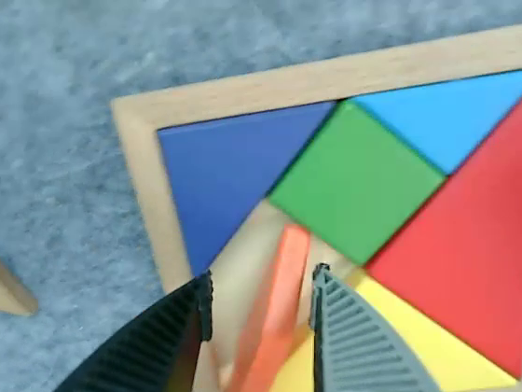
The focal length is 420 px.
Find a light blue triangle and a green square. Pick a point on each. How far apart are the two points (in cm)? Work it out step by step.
Light blue triangle: at (444, 119), depth: about 11.1 cm
Green square: at (357, 182), depth: about 11.7 cm
Gap across the image: about 2.6 cm
Depth gap = 11.7 - 11.1 = 0.6 cm
Total distance = sqrt(gap across the image^2 + depth gap^2) = sqrt(2.6^2 + 0.6^2) = 2.7 cm
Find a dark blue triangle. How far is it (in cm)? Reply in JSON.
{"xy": [225, 162], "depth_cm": 11.7}
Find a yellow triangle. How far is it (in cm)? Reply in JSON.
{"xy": [459, 369], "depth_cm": 13.9}
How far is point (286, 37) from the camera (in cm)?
11.4
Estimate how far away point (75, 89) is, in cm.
12.0
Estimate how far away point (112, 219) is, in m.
0.134
